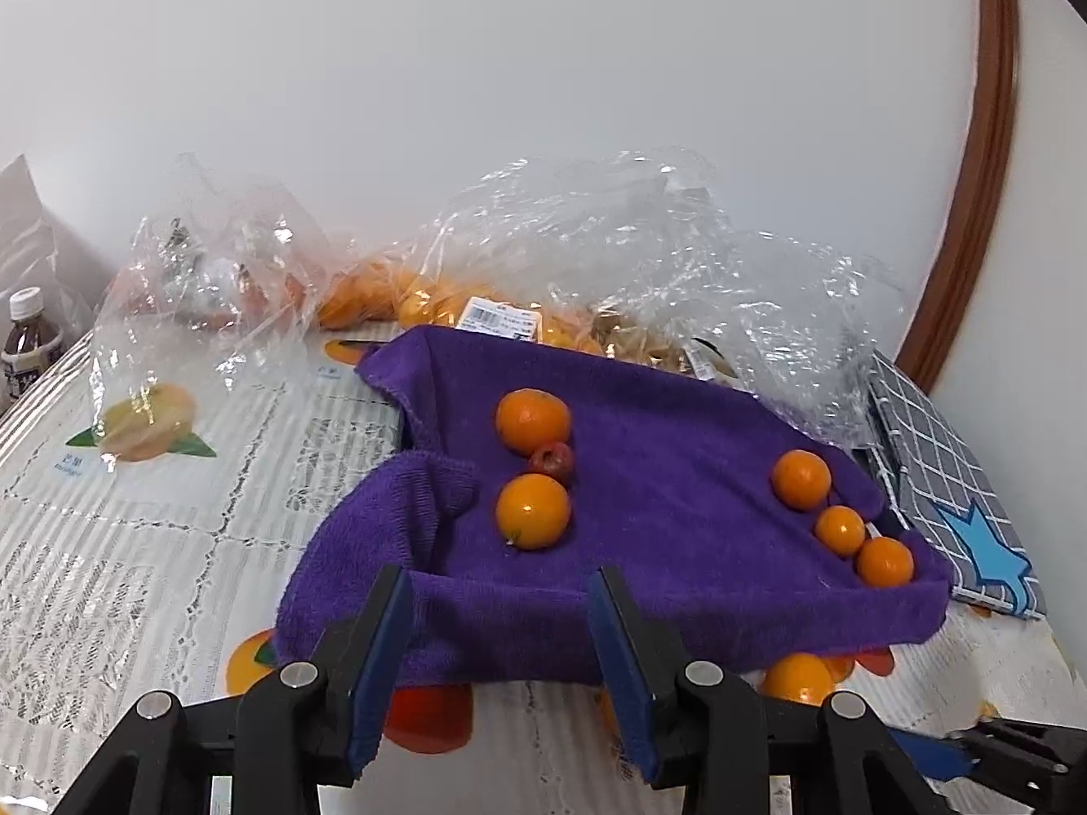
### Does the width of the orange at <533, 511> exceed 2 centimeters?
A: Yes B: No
A

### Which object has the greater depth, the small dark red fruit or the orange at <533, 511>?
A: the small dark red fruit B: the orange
A

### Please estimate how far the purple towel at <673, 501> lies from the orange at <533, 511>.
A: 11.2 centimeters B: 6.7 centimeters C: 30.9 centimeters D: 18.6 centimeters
A

